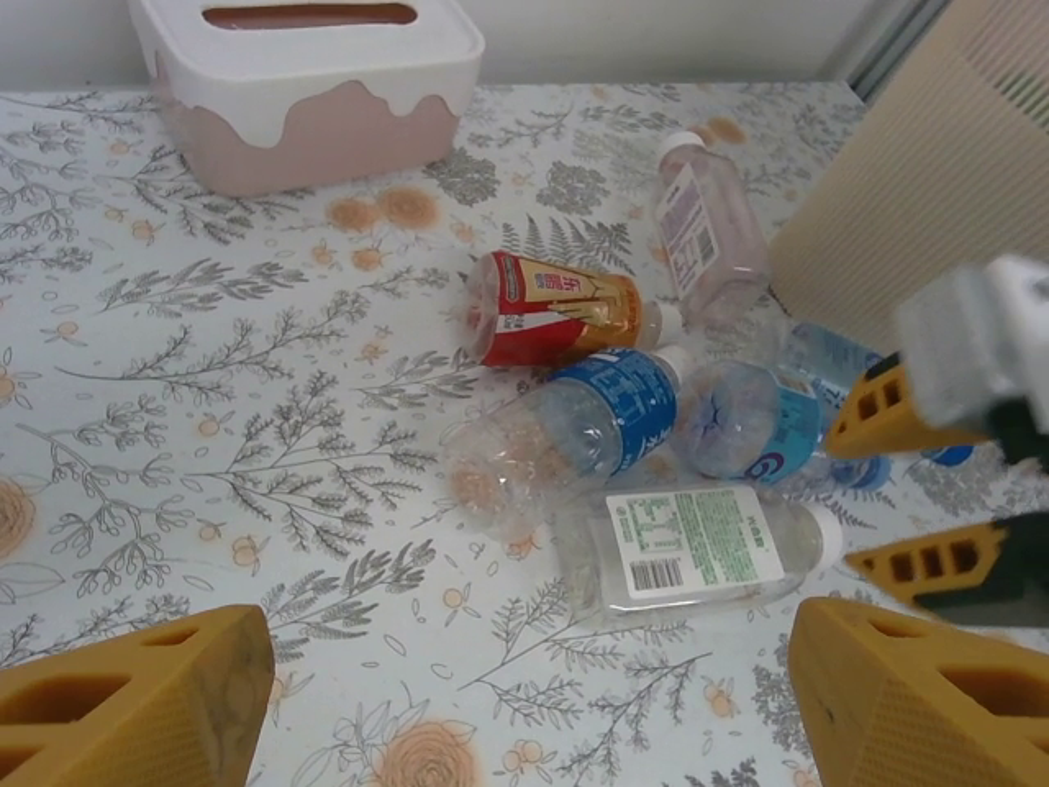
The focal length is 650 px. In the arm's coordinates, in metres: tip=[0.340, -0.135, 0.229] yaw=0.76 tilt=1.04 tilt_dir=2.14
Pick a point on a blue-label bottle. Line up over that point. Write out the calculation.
Blue-label bottle: at (576, 430)
Where the gripper would land: (373, 747)
Offset right in the image ≈ 0.077 m
Offset up in the image ≈ 0.135 m
Image right, in the arm's axes = (cos(yaw), sin(yaw)) = (cos(0.76), sin(0.76)) = (0.725, 0.689)
Image up, in the arm's axes = (-sin(yaw), cos(yaw)) = (-0.689, 0.725)
Move = offset right * image right + offset up * image up = 0.077 * (0.725, 0.689) + 0.135 * (-0.689, 0.725) = (-0.037, 0.151) m
Target = tip + move = (0.340, -0.135) + (-0.037, 0.151) = (0.303, 0.016) m
Distance to move = sqrt((-0.037)^2 + 0.151^2) = 0.155 m
Lined up before the move (within 0.02 m)? 0.155 >= 0.02, so no
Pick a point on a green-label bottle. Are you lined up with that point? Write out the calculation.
Green-label bottle: at (695, 548)
Where the gripper would land: (373, 747)
Offset right in the image ≈ 0.148 m
Offset up in the image ≈ 0.089 m
Image right, in the arm's axes = (cos(yaw), sin(yaw)) = (cos(0.76), sin(0.76)) = (0.725, 0.689)
Image up, in the arm's axes = (-sin(yaw), cos(yaw)) = (-0.689, 0.725)
Move = offset right * image right + offset up * image up = 0.148 * (0.725, 0.689) + 0.089 * (-0.689, 0.725) = (0.046, 0.166) m
Target = tip + move = (0.340, -0.135) + (0.046, 0.166) = (0.386, 0.031) m
Distance to move = sqrt(0.046^2 + 0.166^2) = 0.172 m
Lined up (within 0.02 m)? 0.172 >= 0.02, so no
